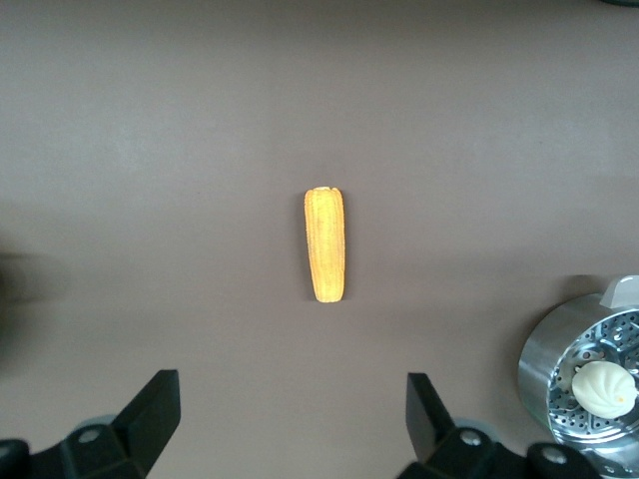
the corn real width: 2 inches
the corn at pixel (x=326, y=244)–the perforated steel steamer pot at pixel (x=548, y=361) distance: 13 inches
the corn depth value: 20 inches
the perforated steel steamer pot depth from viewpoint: 20 inches
